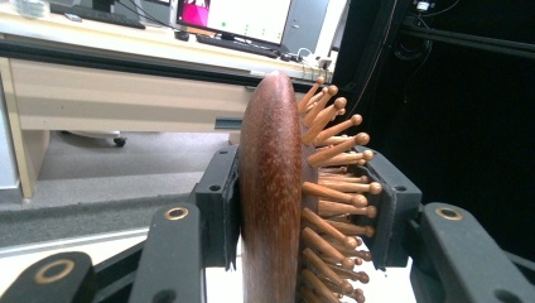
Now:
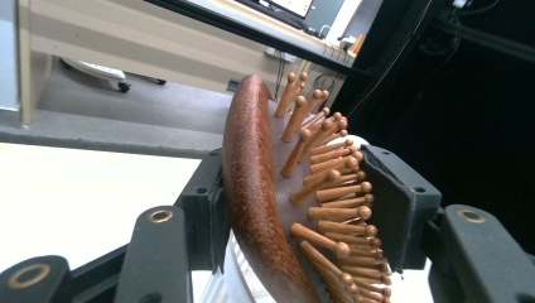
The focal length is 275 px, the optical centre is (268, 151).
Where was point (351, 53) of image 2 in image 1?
[331, 70]
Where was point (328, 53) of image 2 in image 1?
[308, 75]
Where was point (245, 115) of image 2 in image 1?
moved
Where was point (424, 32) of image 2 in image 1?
[395, 39]
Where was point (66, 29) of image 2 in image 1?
[51, 104]
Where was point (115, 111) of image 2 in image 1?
[113, 168]
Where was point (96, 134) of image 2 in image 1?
[96, 195]
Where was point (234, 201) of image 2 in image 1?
on the gripper
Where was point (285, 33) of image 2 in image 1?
[262, 65]
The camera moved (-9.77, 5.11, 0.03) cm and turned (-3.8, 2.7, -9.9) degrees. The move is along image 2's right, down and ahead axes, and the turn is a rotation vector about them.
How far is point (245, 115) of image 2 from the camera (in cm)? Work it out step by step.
Match in image 1: it moved, so can't triangulate
Depth ≈ 8.0 cm
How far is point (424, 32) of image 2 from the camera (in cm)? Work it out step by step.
Match in image 1: (395, 39)
Lens distortion: small
Without the rotation = (395, 39) rotated by (3.8, -2.7, 9.9) degrees = (402, 43)
Parallax in x = 402 − 424 = -22 px
Pixels from centre = 402 − 268 = 134 px
Depth = (focal length × move right − pixels from centre × move ahead) / parallax = (275 × (-9.77) − 134 × 0.03) / (-22) = (-2686.75 − 4.02) / (-22) = -2690.77 / (-22) = 122.3 cm
